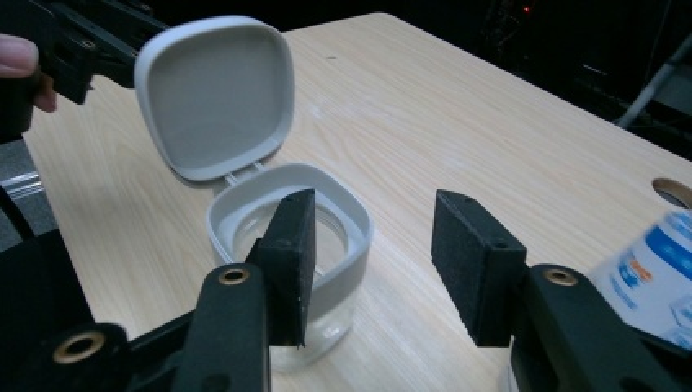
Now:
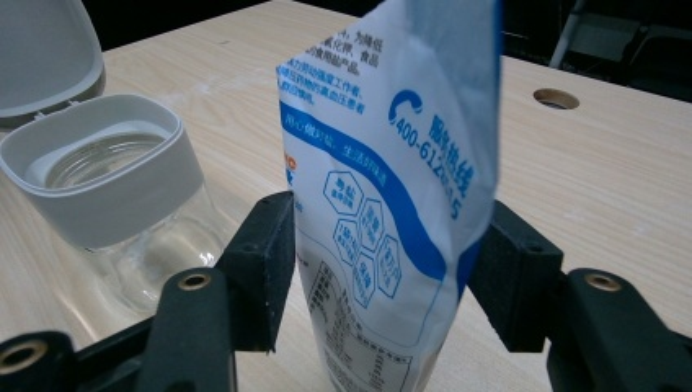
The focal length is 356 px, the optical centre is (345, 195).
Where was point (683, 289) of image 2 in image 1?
out of view
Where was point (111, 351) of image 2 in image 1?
on the gripper
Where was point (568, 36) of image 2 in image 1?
[657, 86]
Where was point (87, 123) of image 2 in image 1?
[265, 185]
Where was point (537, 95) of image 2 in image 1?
[655, 183]
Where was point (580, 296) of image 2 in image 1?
on the gripper
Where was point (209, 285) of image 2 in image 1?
on the gripper
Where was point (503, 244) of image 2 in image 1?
on the gripper
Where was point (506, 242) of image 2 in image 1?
on the gripper
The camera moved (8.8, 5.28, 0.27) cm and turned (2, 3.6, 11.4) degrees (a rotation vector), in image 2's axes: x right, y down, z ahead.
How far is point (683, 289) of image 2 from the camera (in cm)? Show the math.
In image 1: out of view, so can't triangulate
Depth ≈ 22.7 cm
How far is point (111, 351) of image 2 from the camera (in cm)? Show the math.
In image 1: it moves with the camera, so can't triangulate
Depth ≈ 6.1 cm
